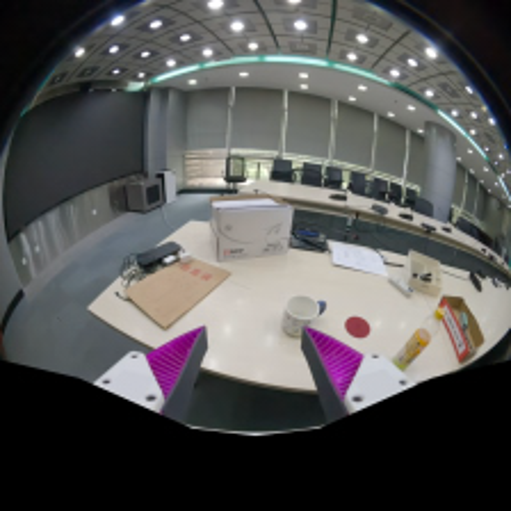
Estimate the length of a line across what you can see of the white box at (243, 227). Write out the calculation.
Actual size ≈ 32.0 cm
Edge pixels: (214, 231), (291, 222)
Size in pixels = sqrt((291 - 214)^2 + (231 - 222)^2) = 78 px
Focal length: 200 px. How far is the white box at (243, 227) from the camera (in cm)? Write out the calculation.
Distance = focal length * actual size / size in pixels = 200 * 32.0 / 78 = 82.1 cm
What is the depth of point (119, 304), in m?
0.548
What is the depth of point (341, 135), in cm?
435.6
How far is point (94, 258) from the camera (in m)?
2.043
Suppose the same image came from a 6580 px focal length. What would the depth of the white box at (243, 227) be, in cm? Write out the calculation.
Distance = focal length * actual size / size in pixels = 6580 * 32.0 / 78 = 2699.5 cm
